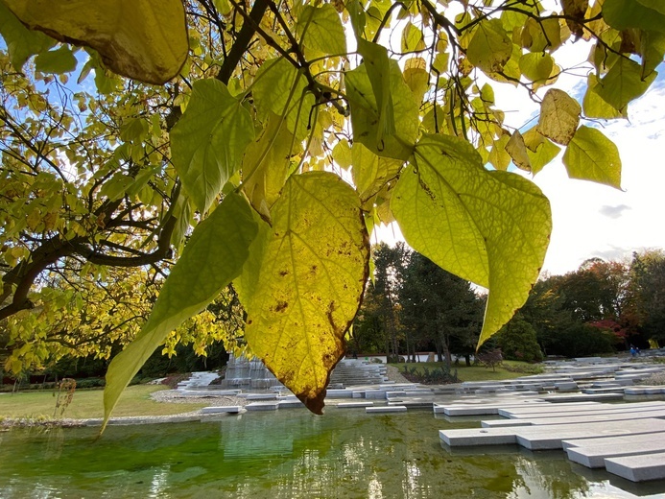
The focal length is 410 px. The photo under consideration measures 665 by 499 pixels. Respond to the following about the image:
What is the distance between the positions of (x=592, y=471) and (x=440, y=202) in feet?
18.0

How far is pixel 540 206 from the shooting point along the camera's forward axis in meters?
0.21

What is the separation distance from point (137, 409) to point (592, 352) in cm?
2237

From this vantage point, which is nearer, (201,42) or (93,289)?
(201,42)

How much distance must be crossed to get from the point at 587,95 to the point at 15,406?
15202 millimetres

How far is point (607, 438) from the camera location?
17.0ft

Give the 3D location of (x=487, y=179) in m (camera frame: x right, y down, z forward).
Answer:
(0.09, -0.04, 0.22)

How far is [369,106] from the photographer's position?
0.72ft

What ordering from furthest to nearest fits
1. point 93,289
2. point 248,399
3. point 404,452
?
1. point 248,399
2. point 404,452
3. point 93,289

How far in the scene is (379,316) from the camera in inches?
819

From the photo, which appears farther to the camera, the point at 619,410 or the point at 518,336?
the point at 518,336

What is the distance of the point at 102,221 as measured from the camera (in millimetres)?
2110

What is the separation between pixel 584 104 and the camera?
18.4 inches

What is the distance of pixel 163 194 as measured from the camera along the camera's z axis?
4.77ft

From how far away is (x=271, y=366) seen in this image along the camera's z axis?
8.9 inches

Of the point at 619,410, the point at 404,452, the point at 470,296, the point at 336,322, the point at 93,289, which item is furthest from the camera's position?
the point at 470,296

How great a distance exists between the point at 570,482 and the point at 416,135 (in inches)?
206

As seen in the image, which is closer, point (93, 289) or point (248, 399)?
point (93, 289)

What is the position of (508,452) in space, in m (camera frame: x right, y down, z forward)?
(2.26, 2.61, 5.22)

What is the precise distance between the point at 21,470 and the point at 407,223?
743cm

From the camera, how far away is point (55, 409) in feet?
34.4

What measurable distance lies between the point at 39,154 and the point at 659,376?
1424 cm

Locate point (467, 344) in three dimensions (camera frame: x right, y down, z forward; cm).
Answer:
(564, 393, 1686)
